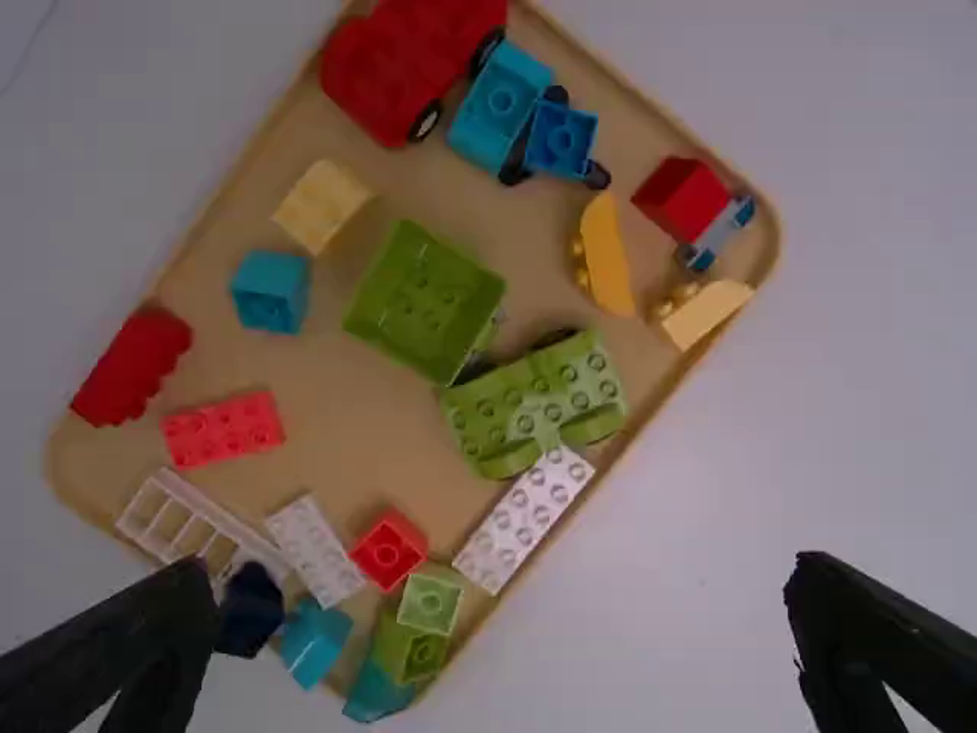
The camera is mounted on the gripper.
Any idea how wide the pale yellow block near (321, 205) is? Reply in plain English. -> The real width of the pale yellow block near (321, 205) is roughly 4.6 centimetres.
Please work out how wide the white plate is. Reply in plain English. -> The span of the white plate from edge to edge is 3.4 centimetres.
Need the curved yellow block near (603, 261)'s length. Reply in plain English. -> Judging from the image, the curved yellow block near (603, 261) is about 5.7 centimetres long.
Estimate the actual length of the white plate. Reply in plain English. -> The real-world length of the white plate comes to approximately 9.7 centimetres.
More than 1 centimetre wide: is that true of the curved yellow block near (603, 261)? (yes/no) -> Yes
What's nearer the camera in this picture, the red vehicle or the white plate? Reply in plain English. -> Of the red vehicle and the white plate, nearest the camera position is the red vehicle.
